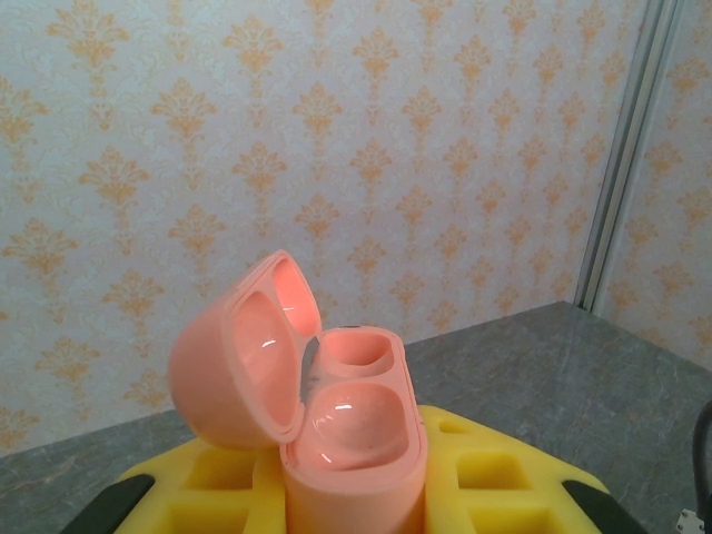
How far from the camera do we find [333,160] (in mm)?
518

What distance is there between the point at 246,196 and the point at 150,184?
0.098 m

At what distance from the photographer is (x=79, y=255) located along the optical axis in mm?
429

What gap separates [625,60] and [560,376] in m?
0.508

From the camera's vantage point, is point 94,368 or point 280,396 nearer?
point 280,396

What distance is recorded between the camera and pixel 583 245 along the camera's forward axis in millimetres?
810

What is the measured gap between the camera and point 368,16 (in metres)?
0.477

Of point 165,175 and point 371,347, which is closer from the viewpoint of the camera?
point 371,347

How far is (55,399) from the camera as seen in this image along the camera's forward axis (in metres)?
0.465

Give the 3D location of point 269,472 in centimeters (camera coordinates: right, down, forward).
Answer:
(-1.2, 3.1, 6.5)

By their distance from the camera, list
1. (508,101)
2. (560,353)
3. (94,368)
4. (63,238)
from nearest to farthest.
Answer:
(63,238) < (94,368) < (508,101) < (560,353)

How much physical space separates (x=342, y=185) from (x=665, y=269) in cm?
57.9

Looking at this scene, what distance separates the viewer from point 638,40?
0.682m

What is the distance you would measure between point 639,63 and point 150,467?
866 mm

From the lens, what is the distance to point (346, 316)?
0.611 metres

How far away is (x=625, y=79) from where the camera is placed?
0.702 meters

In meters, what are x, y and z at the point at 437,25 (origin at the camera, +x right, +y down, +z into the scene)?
(0.104, -0.289, 0.517)

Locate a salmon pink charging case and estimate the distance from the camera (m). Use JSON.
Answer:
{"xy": [354, 439], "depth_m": 0.069}
